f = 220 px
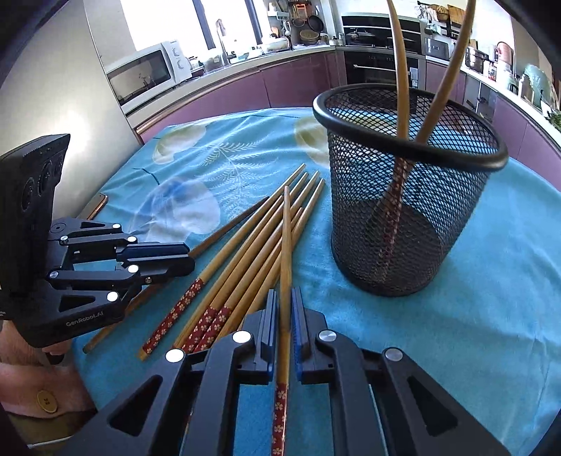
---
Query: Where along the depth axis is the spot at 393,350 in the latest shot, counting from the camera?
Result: 2.5 in
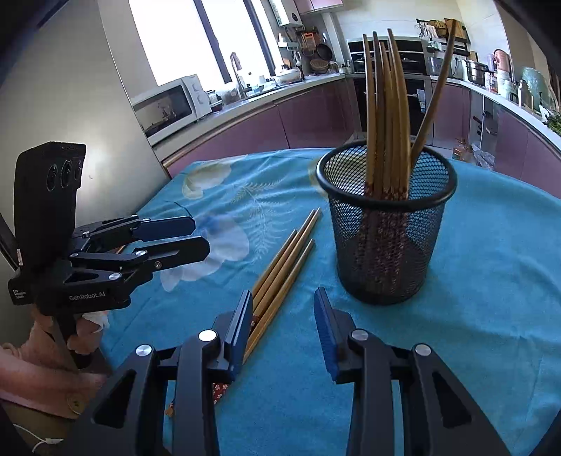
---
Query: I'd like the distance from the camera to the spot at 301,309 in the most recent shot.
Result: 6.5 in
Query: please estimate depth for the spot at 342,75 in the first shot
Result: 64.7 in
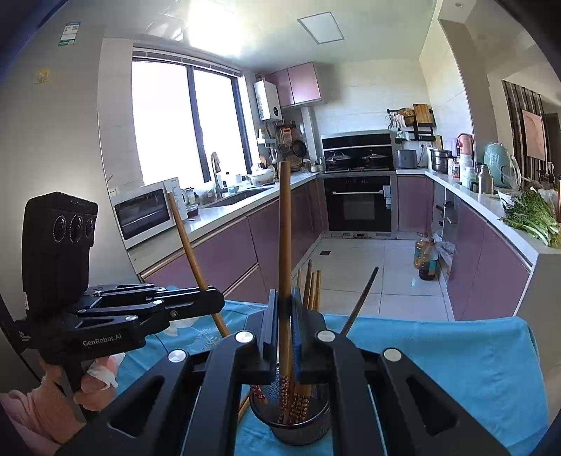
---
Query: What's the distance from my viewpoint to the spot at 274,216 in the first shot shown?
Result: 6.6 in
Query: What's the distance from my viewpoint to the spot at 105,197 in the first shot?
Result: 11.0 in
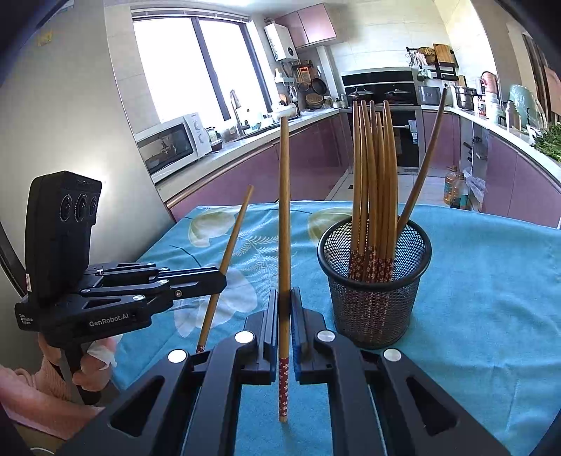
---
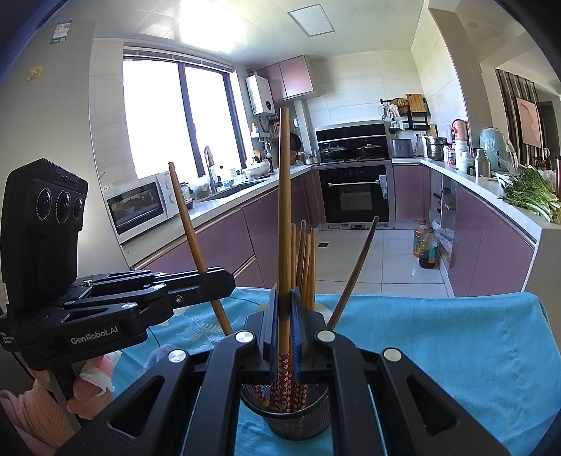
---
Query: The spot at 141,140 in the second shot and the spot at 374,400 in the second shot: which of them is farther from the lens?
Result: The spot at 141,140 in the second shot
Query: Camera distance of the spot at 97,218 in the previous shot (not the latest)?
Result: 15.3 in
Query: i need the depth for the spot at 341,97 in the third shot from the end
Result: 88.6 in
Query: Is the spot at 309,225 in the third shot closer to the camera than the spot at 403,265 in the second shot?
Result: Nope
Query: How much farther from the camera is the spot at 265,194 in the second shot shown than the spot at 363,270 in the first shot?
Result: 7.7 in
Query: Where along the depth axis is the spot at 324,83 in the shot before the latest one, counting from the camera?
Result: 86.1 in
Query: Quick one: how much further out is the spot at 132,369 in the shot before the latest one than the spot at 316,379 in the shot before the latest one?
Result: 5.4 in
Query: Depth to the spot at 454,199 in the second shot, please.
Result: 7.5 in
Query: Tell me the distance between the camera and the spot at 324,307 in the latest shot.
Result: 13.5 in
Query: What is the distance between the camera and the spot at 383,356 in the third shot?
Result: 2.6 in
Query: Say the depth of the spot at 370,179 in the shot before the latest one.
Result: 6.5 in
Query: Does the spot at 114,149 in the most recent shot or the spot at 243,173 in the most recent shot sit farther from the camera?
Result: The spot at 243,173 in the most recent shot
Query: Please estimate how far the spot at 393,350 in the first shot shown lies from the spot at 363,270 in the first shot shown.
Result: 2.1 in
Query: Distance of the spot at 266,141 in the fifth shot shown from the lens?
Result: 92.8 in
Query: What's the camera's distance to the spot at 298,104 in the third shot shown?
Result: 91.3 in
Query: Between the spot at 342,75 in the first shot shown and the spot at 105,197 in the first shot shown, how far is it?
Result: 91.2 in
